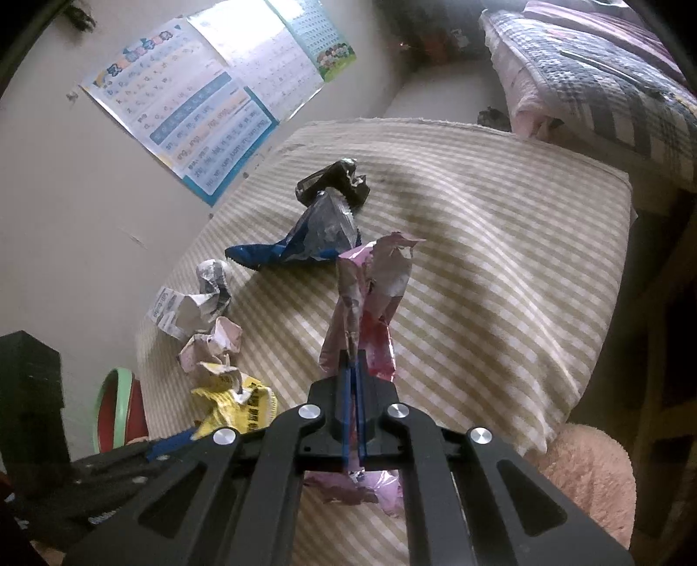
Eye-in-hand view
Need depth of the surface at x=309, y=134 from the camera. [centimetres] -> 41.5 centimetres
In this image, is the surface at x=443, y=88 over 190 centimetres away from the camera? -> No
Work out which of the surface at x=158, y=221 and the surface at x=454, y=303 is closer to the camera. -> The surface at x=454, y=303
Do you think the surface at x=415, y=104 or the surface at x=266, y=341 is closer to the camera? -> The surface at x=266, y=341
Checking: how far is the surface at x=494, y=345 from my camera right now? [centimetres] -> 12.5 centimetres
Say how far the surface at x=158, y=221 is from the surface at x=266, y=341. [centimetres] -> 56.4 centimetres
